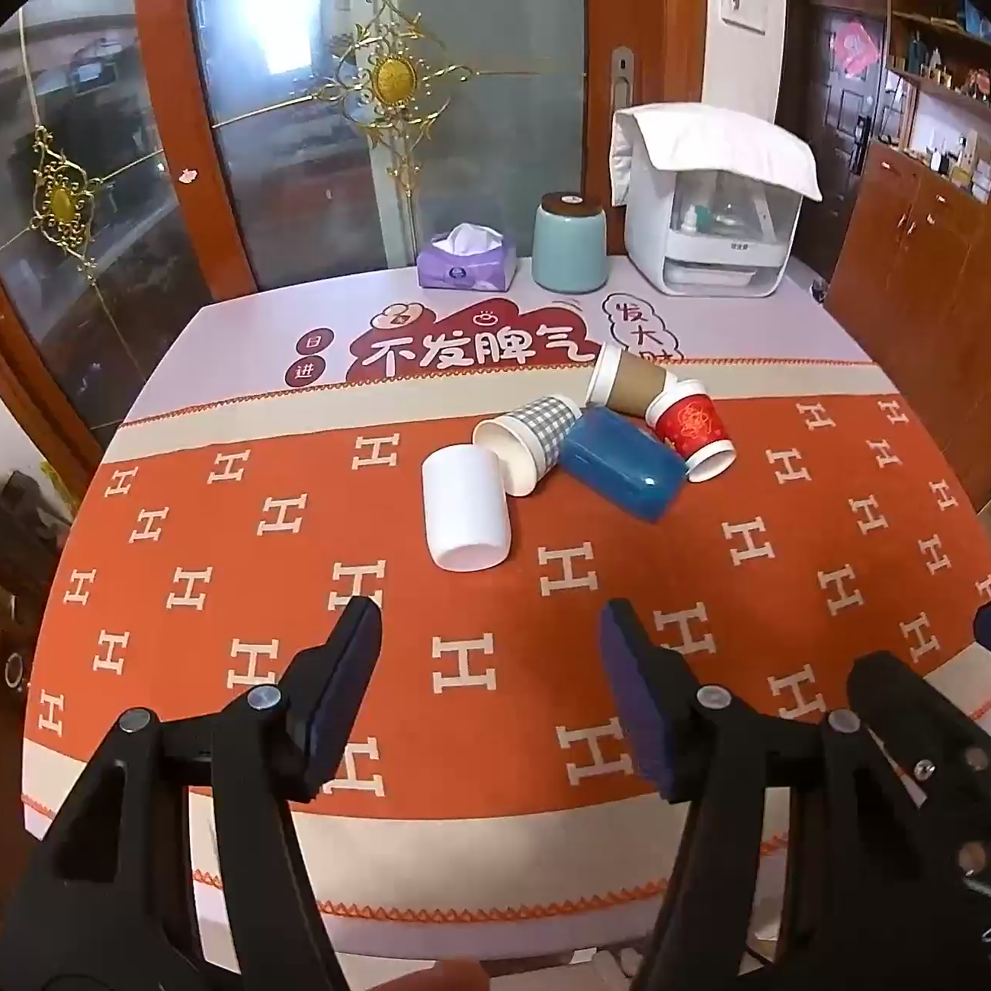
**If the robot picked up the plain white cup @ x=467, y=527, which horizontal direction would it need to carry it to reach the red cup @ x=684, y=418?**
right

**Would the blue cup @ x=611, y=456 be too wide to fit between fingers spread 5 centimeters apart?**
yes

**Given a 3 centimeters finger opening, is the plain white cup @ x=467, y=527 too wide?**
yes

